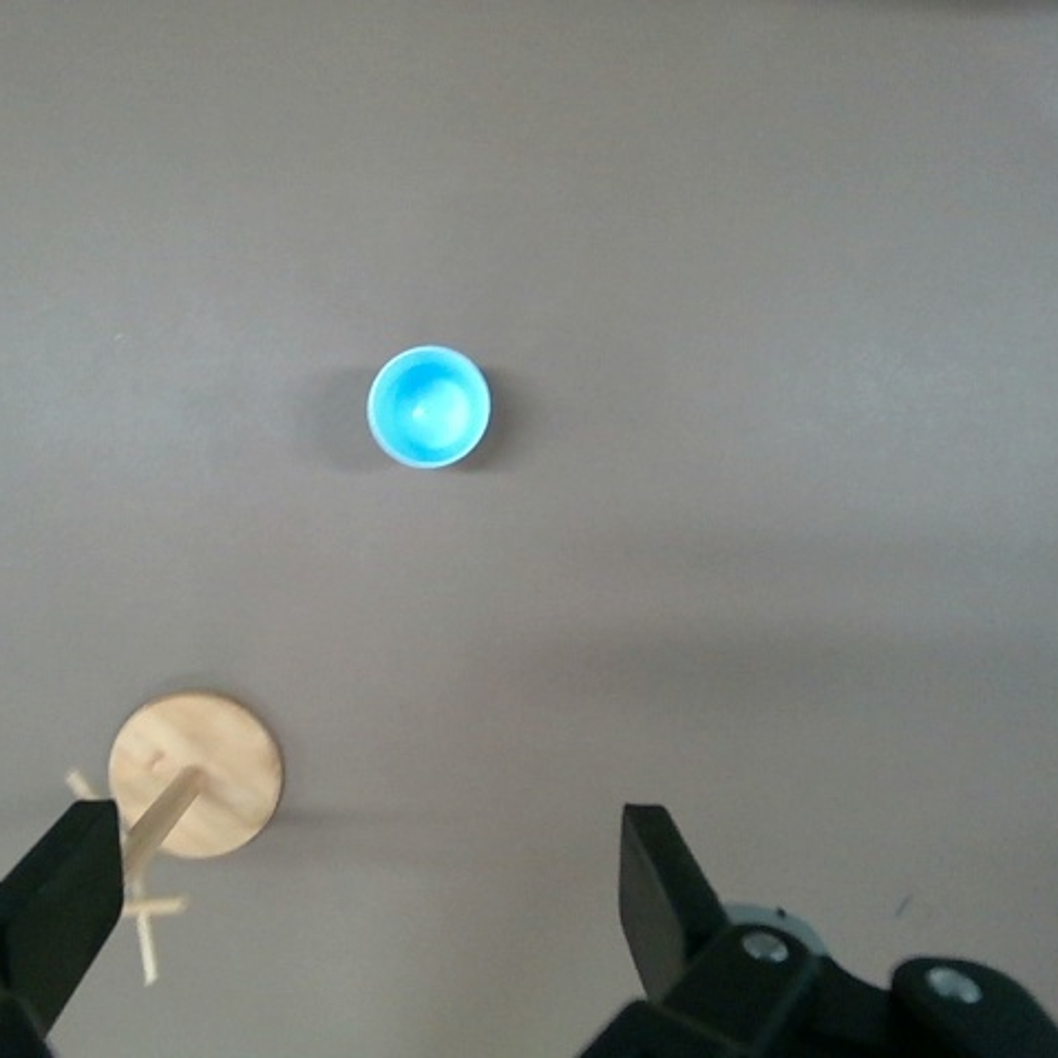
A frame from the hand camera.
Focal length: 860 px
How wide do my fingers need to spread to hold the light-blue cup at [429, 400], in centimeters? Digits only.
8.2

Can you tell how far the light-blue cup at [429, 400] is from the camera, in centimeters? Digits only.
59.9

